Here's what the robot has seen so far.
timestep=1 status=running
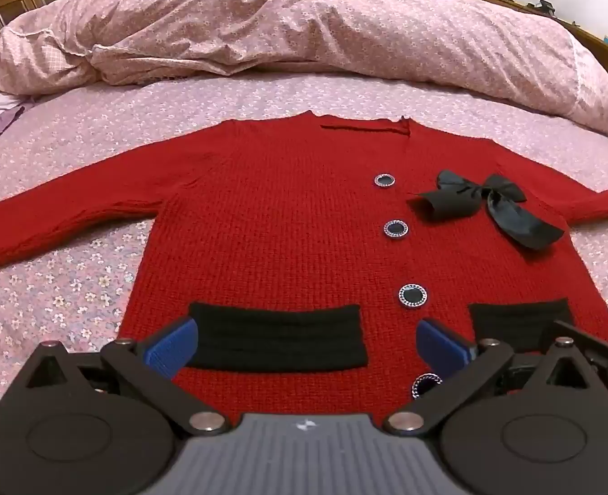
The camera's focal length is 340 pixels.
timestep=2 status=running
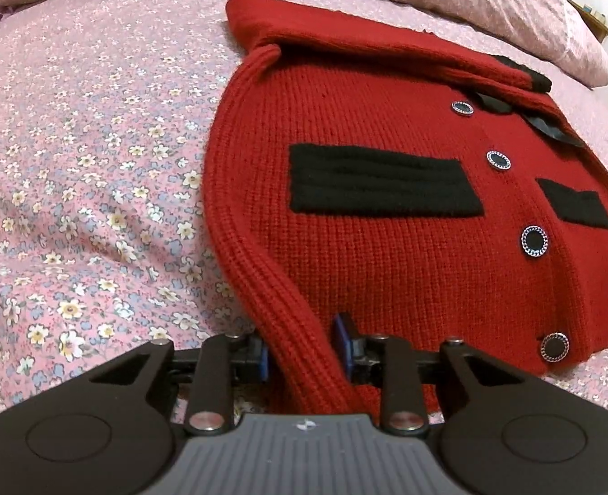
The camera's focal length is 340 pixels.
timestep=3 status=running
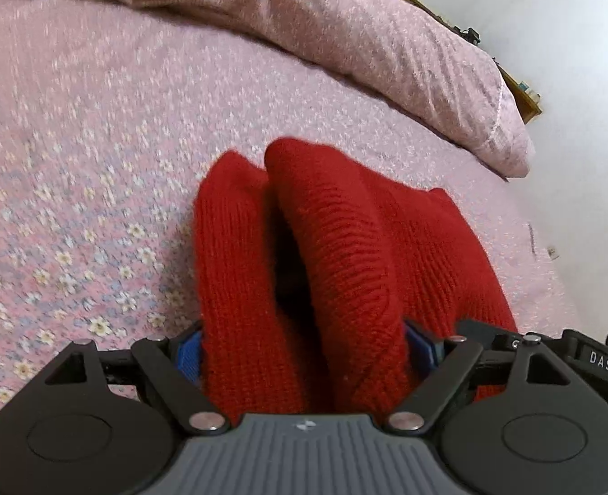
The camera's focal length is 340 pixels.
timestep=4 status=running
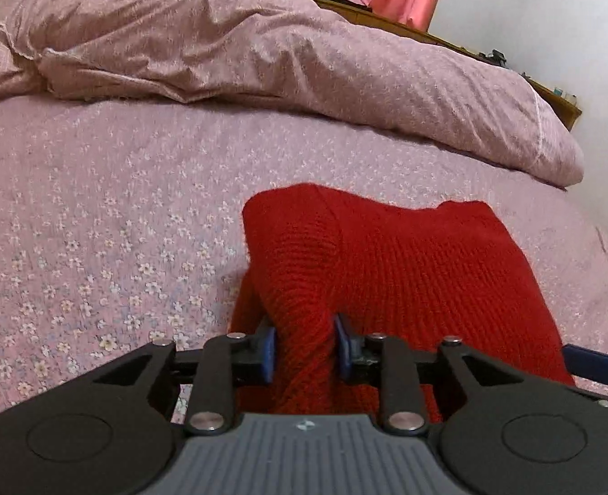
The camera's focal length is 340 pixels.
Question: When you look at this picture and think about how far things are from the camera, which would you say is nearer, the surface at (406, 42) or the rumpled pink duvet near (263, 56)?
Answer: rumpled pink duvet near (263, 56)

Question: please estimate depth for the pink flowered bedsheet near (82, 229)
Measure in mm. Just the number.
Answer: 246

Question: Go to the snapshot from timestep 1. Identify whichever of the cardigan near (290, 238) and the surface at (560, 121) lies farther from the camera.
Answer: surface at (560, 121)

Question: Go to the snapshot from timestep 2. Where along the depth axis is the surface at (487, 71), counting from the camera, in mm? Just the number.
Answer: 301

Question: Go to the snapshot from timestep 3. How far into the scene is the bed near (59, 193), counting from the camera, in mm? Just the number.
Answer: 173

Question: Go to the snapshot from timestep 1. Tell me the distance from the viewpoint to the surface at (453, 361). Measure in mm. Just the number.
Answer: 102

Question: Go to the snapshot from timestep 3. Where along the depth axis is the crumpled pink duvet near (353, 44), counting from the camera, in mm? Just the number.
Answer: 513

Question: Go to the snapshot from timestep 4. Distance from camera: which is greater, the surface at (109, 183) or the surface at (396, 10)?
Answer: surface at (396, 10)

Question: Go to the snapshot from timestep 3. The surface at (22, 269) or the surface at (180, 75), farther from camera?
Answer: surface at (180, 75)

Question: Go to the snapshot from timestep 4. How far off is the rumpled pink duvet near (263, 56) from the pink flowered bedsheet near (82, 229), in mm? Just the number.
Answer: 413

